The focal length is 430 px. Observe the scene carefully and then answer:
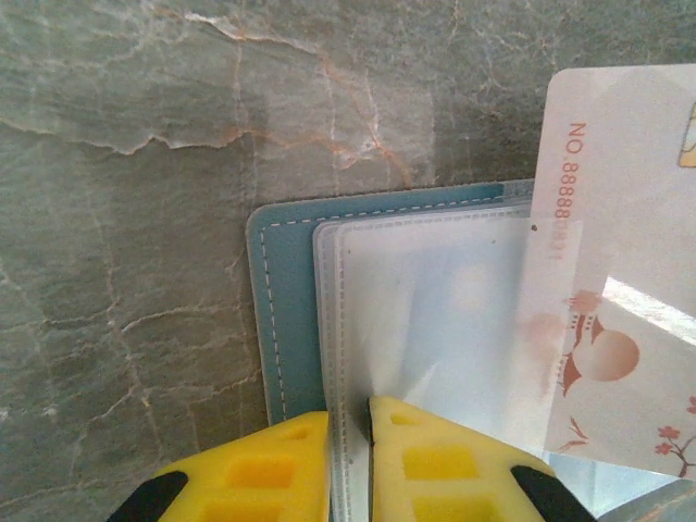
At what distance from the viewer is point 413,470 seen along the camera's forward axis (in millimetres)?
68

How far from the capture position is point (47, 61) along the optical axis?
68 mm

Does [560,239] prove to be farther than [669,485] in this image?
No

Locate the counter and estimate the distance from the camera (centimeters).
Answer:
(131, 218), 7.7 centimeters

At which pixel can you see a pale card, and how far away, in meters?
(620, 272), 0.083 meters

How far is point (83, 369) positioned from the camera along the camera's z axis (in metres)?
0.08

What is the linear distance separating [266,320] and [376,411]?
1.13 inches

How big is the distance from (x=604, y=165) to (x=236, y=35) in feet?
0.23

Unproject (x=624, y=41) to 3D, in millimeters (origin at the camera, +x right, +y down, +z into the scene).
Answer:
(70, -54, 104)

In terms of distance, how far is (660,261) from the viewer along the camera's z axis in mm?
81

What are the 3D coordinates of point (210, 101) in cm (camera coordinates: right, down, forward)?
(-2.4, -2.9, 7.7)

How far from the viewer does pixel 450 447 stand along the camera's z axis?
6.8cm

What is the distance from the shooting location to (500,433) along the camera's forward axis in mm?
107

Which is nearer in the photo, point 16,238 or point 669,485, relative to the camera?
point 16,238

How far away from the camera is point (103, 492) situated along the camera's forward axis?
87 mm

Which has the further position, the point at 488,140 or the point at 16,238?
the point at 488,140

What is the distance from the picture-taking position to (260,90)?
0.262ft

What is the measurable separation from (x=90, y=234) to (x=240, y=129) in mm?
33
